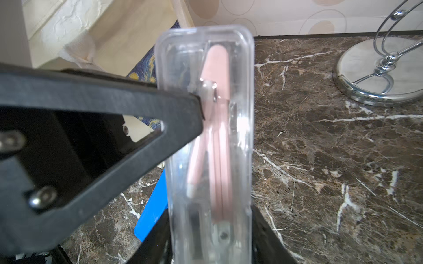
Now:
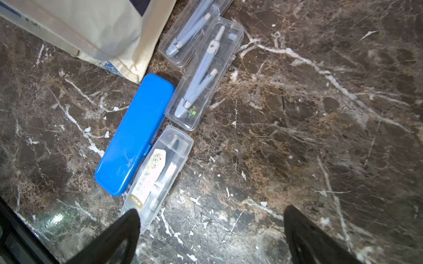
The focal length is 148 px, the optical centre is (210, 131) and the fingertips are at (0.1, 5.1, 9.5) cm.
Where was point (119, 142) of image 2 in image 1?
[150, 207]
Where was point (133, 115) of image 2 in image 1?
[158, 190]
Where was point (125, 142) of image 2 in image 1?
[153, 207]
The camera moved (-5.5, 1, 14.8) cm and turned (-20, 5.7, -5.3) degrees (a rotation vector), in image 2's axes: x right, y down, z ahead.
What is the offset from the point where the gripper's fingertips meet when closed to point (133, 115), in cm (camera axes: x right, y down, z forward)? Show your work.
Same point in image 1: (158, 190)
Lens distortion: small, but non-square pixels can throw off triangulation
Estimated depth ≈ 19.9 cm
Right of the camera ≈ -10.4 cm
Down from the camera ≈ -2.0 cm
From the fingertips = (right, down, depth) - fingertips = (-10.4, -2.0, 19.9) - (0.1, 5.1, 9.5) = (-10.5, -7.1, 10.4) cm
Would the fingertips close on that exact spot? no
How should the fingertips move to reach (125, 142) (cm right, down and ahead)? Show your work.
Same point in image 1: (153, 207)
Lens distortion: small
Without the rotation = (153, 207) rotated by (20, -5.7, 5.3) degrees = (138, 146)
Disparity in x = 138 - 125 = 13 px
Pixels from centre = 138 - 210 = -72 px
Depth = (focal length * move right - pixels from centre * move ahead) / disparity = (148 * (-5.5) - (-72) * 14.8) / 13 = (-814 - (-1065.6)) / 13 = 251.6 / 13 = 19.4 cm
Right of the camera = (x - centre x) * depth / focal length = (125 - 210) * 19.4 / 148 = -11.1 cm
Down from the camera = (y - centre y) * depth / focal length = (142 - 131) * 19.4 / 148 = 1.4 cm
From the fingertips = (right, down, depth) - fingertips = (-11.1, 1.4, 19.4) - (0.1, 5.1, 9.5) = (-11.2, -3.7, 9.9) cm
Would the fingertips close on that exact spot? no
